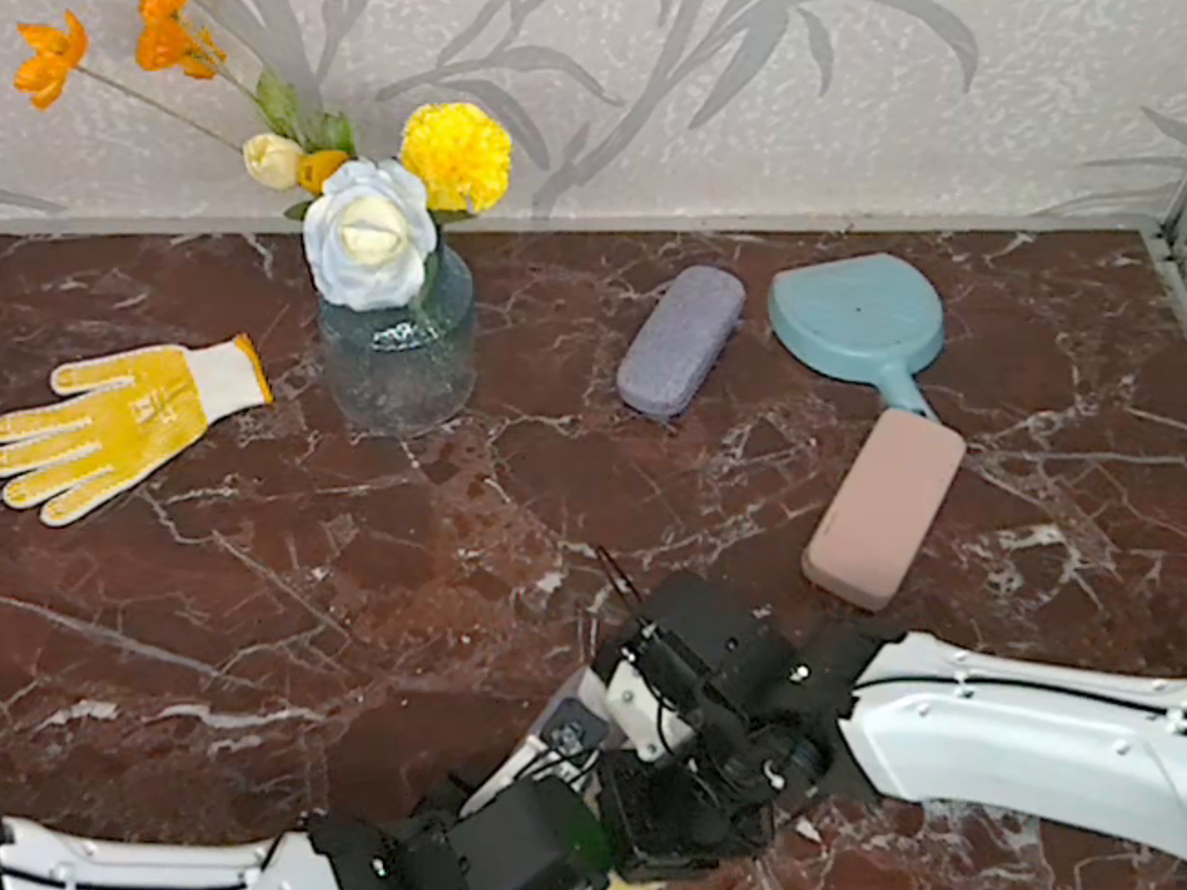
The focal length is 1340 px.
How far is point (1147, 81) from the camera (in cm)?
116.4
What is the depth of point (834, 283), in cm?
118.8
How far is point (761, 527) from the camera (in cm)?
103.6
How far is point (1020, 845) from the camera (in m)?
0.879
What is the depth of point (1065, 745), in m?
0.535
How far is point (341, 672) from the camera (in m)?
0.958
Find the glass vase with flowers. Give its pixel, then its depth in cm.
(391, 279), 78.0 cm
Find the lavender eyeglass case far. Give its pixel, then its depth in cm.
(690, 321), 112.3 cm
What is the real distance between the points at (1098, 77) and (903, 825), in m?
0.664
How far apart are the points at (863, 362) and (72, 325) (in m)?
0.679
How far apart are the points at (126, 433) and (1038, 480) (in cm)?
72.7
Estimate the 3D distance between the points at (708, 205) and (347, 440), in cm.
42.1
